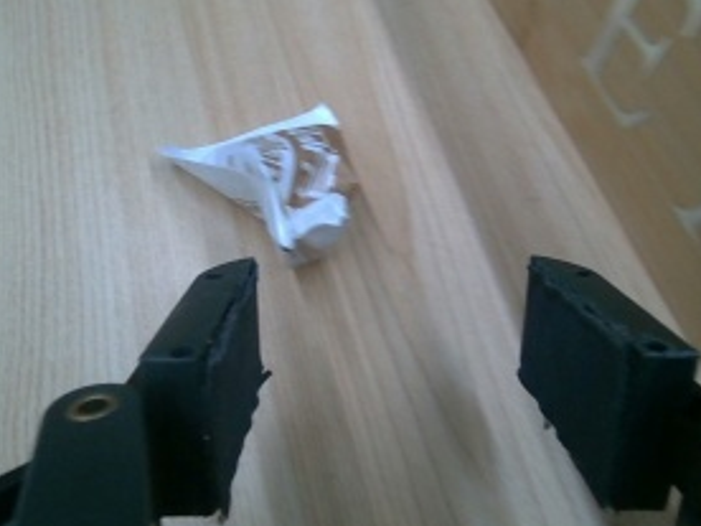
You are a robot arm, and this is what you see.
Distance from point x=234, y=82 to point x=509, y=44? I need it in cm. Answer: Approximately 8.5 cm
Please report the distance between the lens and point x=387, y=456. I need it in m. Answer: Approximately 0.116 m
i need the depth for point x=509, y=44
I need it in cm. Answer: Approximately 17.0 cm
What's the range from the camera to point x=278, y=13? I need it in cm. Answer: Approximately 17.5 cm
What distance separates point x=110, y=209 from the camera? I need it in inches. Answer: Approximately 5.6 in
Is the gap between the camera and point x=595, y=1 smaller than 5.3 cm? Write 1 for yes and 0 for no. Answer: 0
